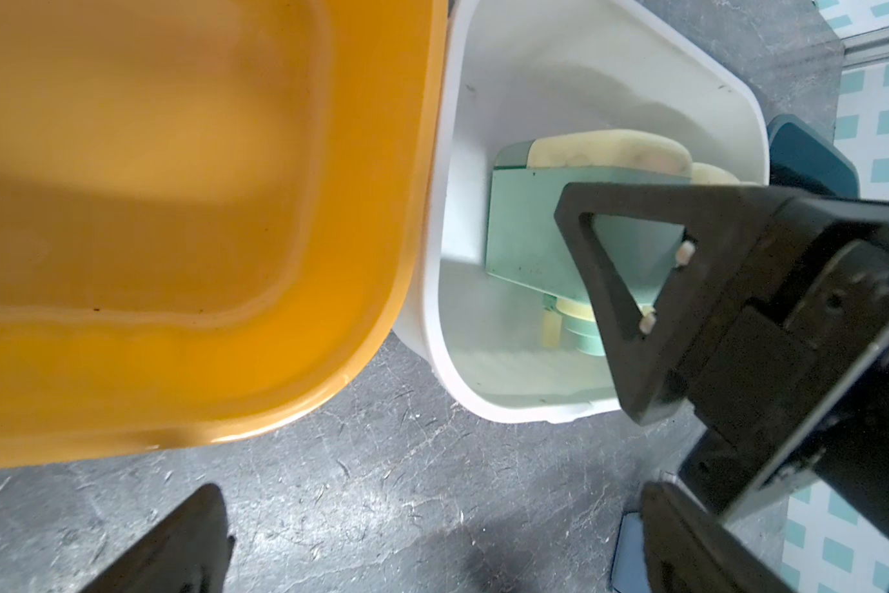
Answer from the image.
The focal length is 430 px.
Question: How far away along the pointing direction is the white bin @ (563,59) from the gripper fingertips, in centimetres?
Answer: 17.4 cm more.

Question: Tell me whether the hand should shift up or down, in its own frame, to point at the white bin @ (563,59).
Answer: It's up in the gripper's frame.

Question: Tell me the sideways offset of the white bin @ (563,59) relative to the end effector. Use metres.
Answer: Looks like 0.067 m right.

